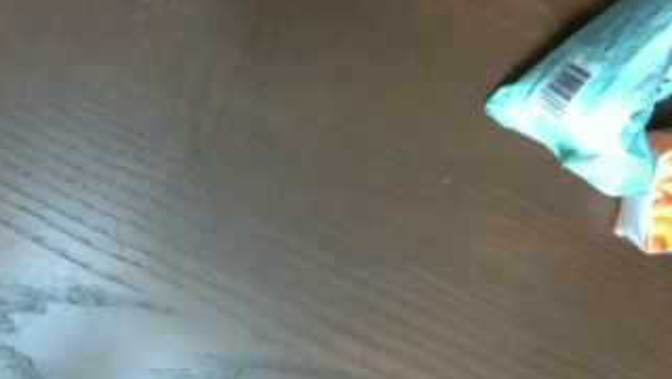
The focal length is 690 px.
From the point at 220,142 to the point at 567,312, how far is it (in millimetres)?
186

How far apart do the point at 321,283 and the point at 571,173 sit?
12.7 centimetres

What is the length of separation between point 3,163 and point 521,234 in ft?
0.764

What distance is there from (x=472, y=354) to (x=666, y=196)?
11.2cm

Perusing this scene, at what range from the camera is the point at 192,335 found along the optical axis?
0.306m

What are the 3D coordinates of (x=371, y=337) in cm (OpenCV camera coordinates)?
(1.6, 6.9, 32.2)

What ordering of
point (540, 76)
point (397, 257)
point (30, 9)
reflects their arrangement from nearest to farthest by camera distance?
point (30, 9) < point (540, 76) < point (397, 257)

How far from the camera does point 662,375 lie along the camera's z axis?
353 millimetres

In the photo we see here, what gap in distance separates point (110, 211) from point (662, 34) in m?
0.236

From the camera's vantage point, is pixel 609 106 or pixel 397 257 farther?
pixel 397 257

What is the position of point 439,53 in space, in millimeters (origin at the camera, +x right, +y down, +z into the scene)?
(44, -59, 304)

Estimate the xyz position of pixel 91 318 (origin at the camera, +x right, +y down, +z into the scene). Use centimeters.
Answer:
(-10.8, 5.7, 29.6)

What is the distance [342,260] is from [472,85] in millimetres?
97

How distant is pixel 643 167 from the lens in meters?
0.292

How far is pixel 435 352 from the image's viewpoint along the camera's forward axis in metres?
0.329

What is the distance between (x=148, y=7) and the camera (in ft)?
0.911

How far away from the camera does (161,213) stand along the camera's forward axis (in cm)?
29.3

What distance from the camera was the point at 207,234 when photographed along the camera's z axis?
299 millimetres

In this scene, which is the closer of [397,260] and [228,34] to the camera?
[228,34]

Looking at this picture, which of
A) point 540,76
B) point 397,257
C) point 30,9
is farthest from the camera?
point 397,257

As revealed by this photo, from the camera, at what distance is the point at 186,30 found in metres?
0.282

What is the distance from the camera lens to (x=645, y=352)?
1.146 ft

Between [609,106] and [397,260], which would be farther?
[397,260]
